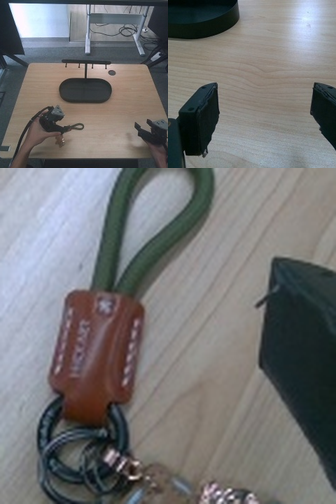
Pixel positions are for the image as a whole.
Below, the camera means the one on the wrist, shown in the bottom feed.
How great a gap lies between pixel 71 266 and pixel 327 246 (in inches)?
3.53

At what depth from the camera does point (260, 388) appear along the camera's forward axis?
0.595 ft

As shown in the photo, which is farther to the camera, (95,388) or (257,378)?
(257,378)

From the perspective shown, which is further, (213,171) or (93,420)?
(213,171)

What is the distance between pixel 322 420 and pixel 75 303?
93mm

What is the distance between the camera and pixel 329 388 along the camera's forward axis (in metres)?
0.092

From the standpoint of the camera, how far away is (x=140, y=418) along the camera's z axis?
173 millimetres

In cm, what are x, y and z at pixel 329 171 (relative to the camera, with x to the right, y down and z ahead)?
(5.8, -6.0, 20.4)

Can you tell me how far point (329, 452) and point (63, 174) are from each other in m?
0.137

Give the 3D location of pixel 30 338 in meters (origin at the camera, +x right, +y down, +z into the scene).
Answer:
(-0.045, 0.001, 0.173)

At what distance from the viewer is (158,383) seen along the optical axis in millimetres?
176

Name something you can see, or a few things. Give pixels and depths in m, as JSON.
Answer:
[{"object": "keychain", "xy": [98, 348], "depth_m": 0.164}]

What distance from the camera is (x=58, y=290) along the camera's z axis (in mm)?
178

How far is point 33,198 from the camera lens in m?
0.184

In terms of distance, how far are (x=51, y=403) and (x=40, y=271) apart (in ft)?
0.148

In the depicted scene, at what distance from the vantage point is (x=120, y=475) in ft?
0.531

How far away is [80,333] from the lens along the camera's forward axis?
0.540 feet
